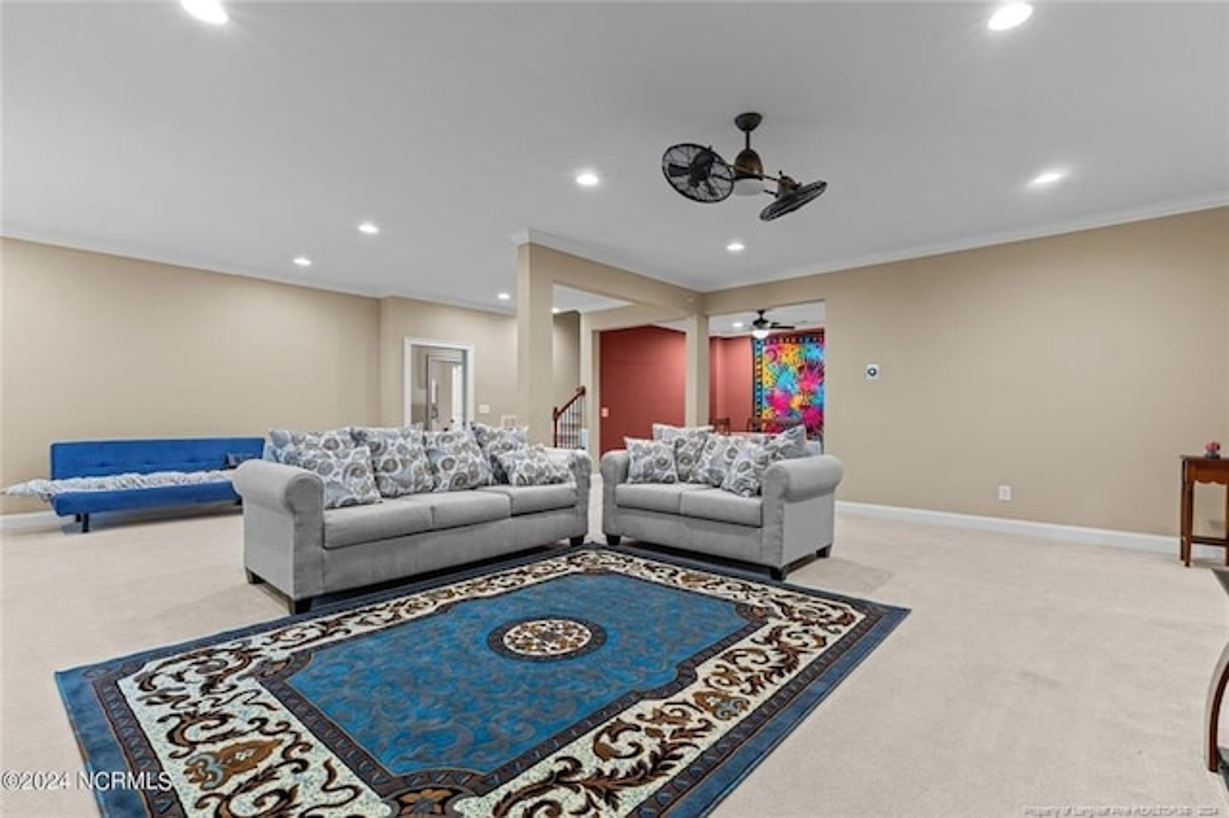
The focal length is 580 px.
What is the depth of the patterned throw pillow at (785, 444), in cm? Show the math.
Edge pixels: (767, 443), (807, 442)
True span ≈ 27.6 cm
Span in pixels = √((807 - 767)² + (443 - 442)²) = 40 px
Depth = focal length × true span / span in pixels = 580 × 27.6 / 40 = 400.2 cm
